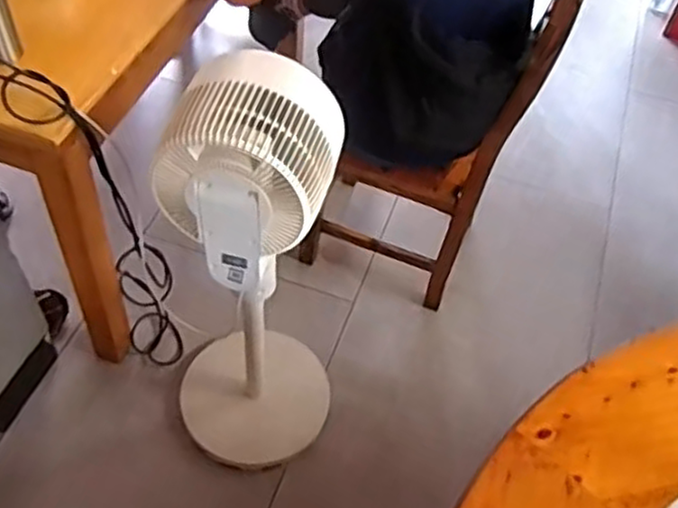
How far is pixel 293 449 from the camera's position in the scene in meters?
1.608

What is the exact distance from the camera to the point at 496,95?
1.317 m

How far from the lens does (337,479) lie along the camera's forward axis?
1590mm

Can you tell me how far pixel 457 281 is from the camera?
2.052 m

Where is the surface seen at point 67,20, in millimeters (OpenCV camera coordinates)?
(-492, -423, 1307)

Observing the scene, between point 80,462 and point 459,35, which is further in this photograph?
point 80,462

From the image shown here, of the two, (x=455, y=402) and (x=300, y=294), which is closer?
(x=455, y=402)

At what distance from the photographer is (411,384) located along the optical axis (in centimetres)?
175.4

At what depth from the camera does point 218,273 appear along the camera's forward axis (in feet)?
3.855

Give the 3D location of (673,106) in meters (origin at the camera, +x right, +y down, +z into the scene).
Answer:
(1.154, -0.509, 2.497)

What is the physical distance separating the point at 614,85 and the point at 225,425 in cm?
187.3

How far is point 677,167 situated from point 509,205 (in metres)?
0.659

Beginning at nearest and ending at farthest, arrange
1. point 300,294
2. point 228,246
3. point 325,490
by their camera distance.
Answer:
point 228,246 → point 325,490 → point 300,294

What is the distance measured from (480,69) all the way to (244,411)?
0.890 meters

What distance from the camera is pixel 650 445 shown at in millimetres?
885

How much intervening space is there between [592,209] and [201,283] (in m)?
1.124

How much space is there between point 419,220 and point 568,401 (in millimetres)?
1177

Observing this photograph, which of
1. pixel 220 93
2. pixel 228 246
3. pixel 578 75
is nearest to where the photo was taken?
pixel 220 93

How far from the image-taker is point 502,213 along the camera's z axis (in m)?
2.100

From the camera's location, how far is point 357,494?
1.575 metres

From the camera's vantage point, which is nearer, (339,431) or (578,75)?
(339,431)

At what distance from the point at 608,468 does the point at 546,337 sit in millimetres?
1136

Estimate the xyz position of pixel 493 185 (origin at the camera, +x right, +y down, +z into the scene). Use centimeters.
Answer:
(45.5, -20.3, 212.8)
